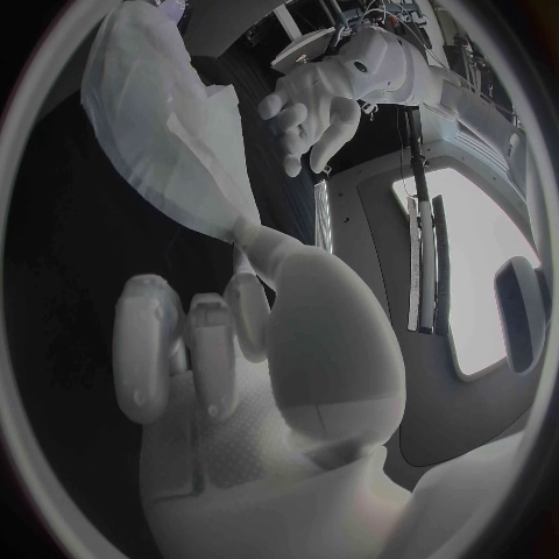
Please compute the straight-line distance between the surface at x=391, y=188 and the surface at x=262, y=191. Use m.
Around 1.765 m.
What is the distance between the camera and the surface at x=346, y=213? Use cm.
Approximately 180.7 cm.
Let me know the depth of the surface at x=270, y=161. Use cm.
It's roughly 120.3 cm from the lens.
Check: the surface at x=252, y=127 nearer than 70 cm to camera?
No.
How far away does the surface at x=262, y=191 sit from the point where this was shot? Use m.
It's roughly 1.042 m from the lens.
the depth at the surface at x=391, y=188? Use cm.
158.4 cm from the camera.
